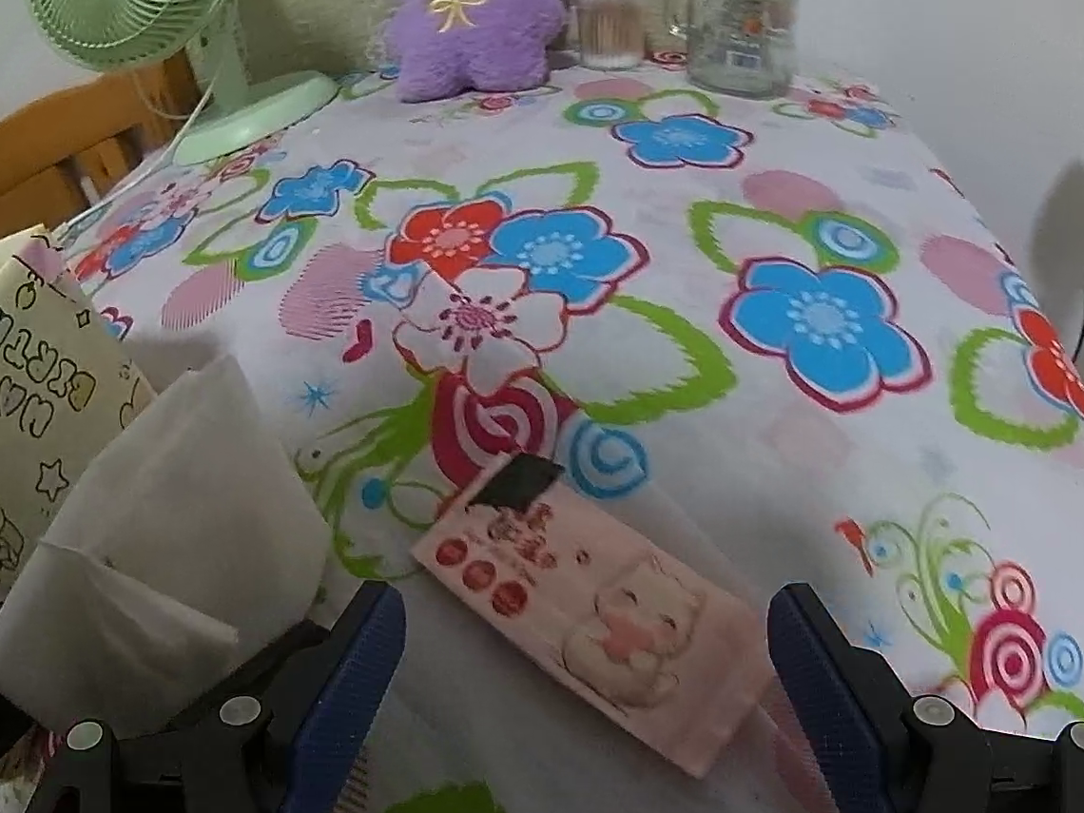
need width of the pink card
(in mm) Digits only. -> 39
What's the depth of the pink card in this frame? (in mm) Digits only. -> 131
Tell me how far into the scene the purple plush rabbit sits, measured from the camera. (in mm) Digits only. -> 345
